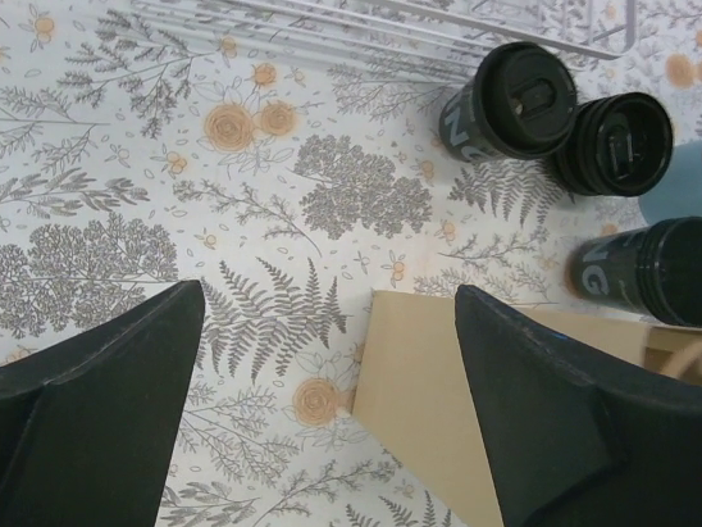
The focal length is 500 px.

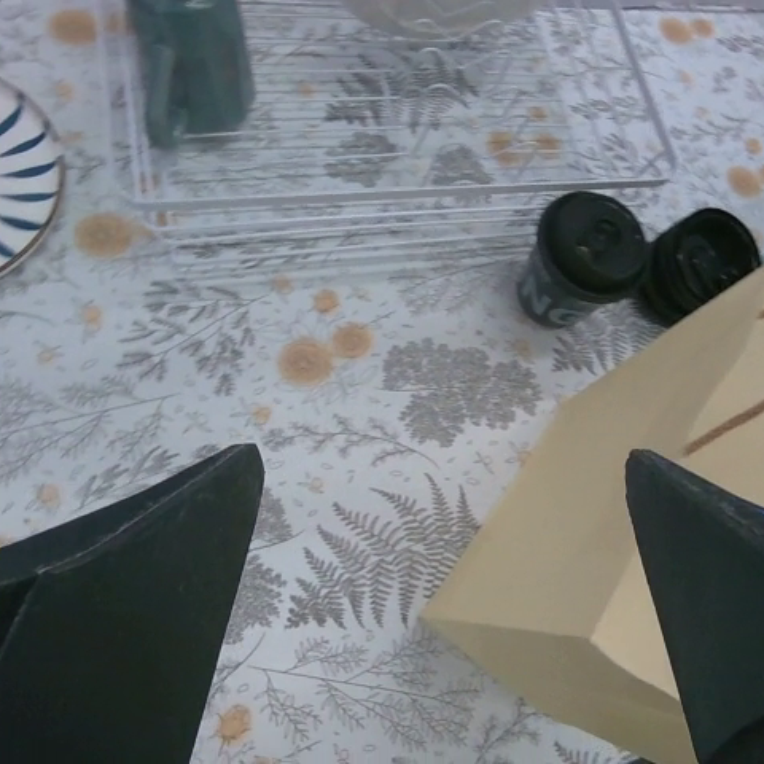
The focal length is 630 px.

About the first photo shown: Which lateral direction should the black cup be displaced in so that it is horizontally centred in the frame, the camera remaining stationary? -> Left
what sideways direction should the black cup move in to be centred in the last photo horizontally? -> Left
